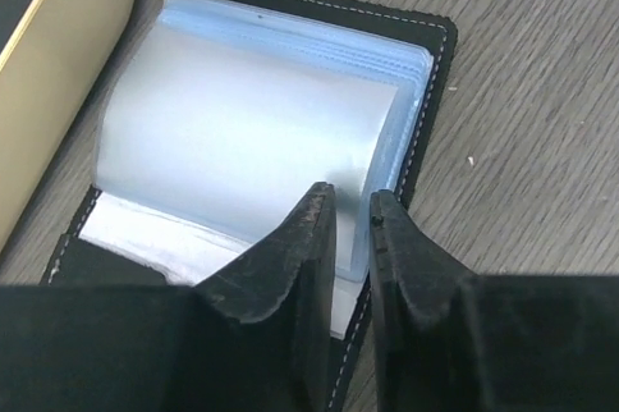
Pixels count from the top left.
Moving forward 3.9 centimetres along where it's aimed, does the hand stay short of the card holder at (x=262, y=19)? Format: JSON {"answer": true}
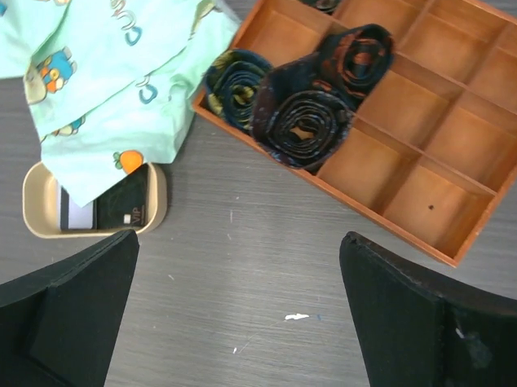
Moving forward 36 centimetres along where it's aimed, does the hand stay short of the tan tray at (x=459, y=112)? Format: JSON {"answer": false}
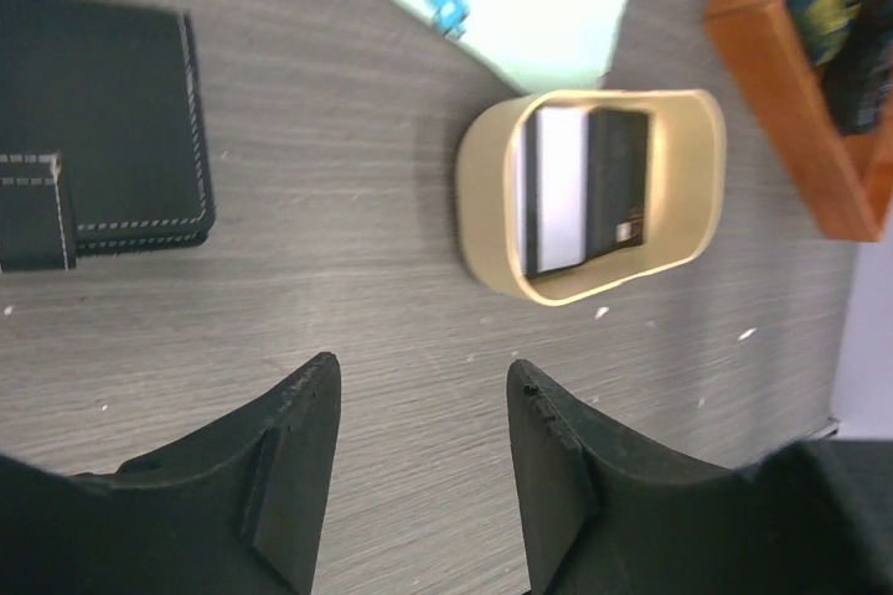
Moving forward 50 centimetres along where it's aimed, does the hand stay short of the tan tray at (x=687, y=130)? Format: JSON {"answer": false}
